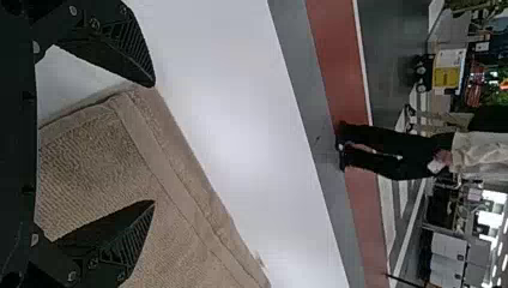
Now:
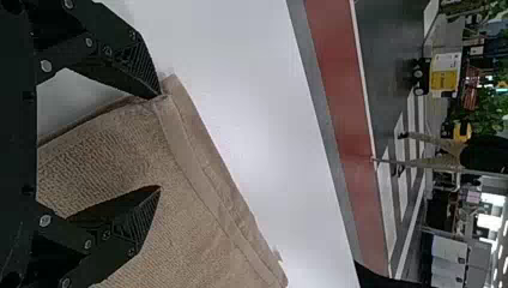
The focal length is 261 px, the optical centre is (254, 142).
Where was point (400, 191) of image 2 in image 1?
[400, 188]
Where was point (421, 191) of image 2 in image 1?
[421, 188]
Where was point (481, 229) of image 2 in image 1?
[481, 227]
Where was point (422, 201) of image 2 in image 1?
[422, 198]
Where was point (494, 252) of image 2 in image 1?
[493, 249]
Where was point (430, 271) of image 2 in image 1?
[429, 268]
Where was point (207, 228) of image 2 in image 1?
[183, 234]
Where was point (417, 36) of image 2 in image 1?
[422, 31]
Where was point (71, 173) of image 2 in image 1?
hidden
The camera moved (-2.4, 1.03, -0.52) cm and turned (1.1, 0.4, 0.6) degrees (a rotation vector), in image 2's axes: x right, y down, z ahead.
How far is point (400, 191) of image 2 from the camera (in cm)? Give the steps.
Same point in image 1: (400, 188)
Lens distortion: small
With the camera's turn undone = (400, 188) rotated by (-1.1, -0.4, -0.6) degrees = (399, 191)
Shift in x = 399 − 400 = -1 px, too small to triangulate
Estimated depth ≈ 484.0 cm
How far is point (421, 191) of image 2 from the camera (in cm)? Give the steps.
Same point in image 1: (421, 188)
Lens distortion: small
With the camera's turn undone = (421, 188) rotated by (-1.1, -0.4, -0.6) degrees = (420, 191)
Shift in x = 420 − 421 = -1 px, too small to triangulate
Estimated depth ≈ 669.1 cm
